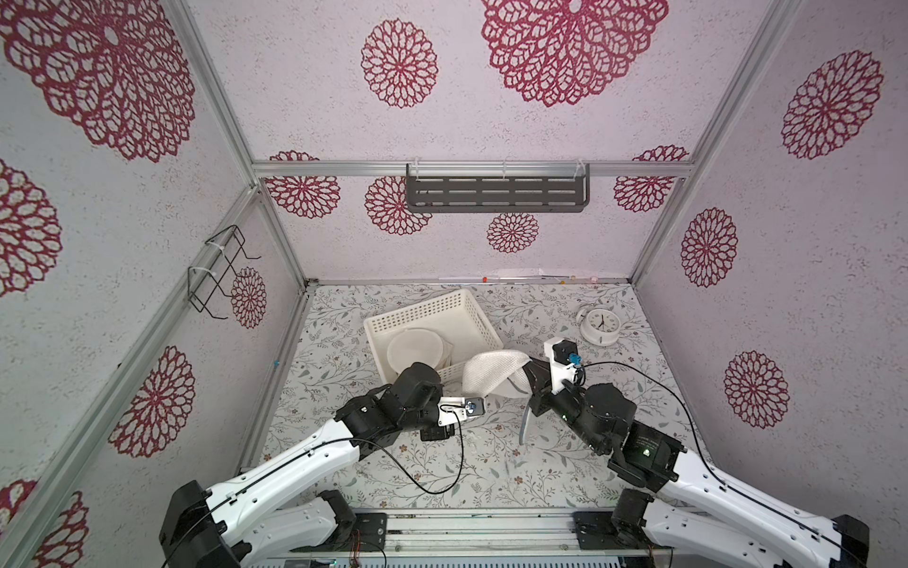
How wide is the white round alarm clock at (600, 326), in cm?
11.7
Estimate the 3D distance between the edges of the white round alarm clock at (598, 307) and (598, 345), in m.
0.13
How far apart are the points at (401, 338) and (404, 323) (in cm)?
8.4
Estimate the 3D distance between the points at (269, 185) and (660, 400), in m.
1.24
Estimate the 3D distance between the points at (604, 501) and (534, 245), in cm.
77.6
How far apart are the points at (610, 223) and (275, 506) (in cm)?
113.3
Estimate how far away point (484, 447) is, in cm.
87.7
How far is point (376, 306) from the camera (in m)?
1.17
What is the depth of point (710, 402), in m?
0.94
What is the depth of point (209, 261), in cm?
76.8
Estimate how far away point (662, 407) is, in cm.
94.3
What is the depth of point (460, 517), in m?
0.78
